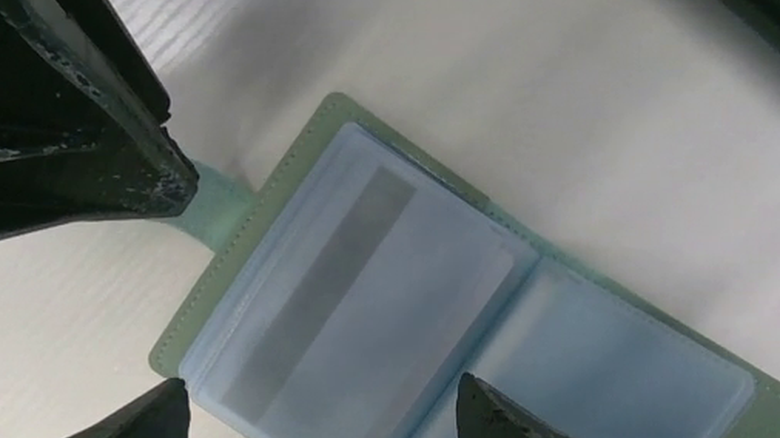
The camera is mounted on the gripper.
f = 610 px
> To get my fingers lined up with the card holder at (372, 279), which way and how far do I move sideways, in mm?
14 mm to the right, approximately.
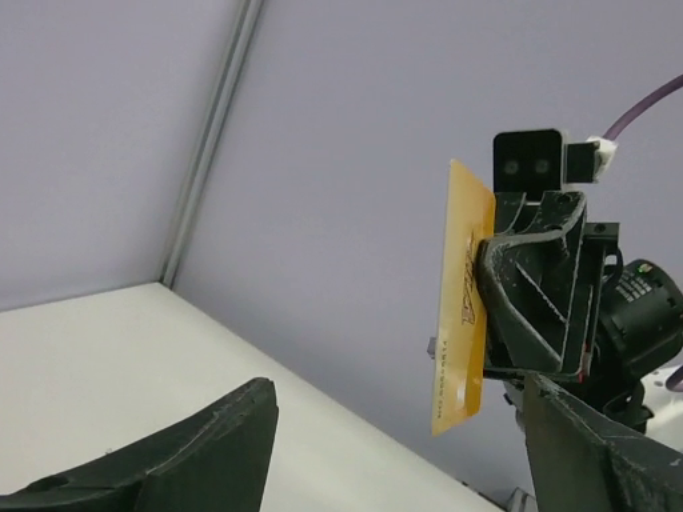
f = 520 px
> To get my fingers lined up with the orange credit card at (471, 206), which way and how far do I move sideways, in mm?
26 mm to the right, approximately.
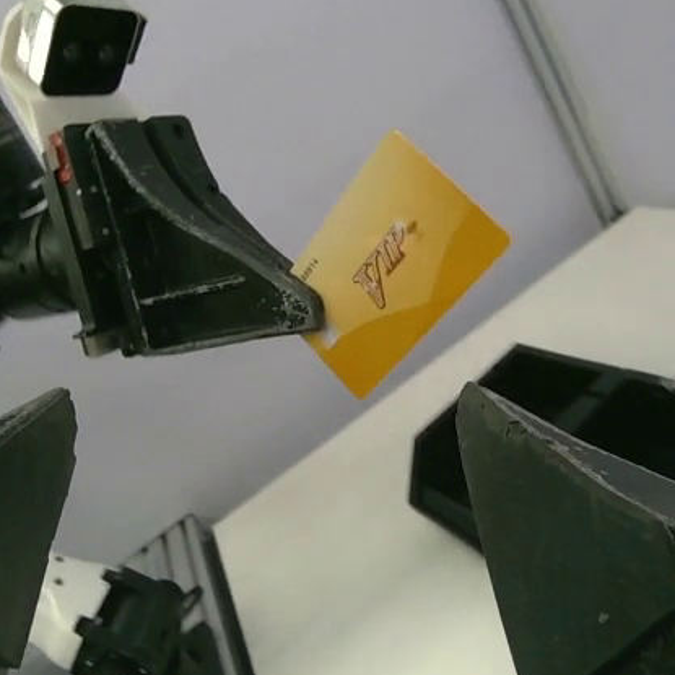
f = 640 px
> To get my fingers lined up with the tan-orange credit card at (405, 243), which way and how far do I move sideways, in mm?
44 mm to the right, approximately.
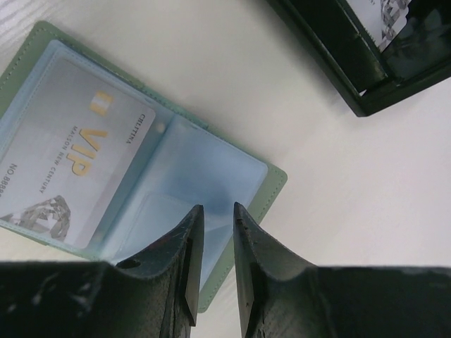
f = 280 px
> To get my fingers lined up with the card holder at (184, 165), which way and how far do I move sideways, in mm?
20 mm to the left, approximately.
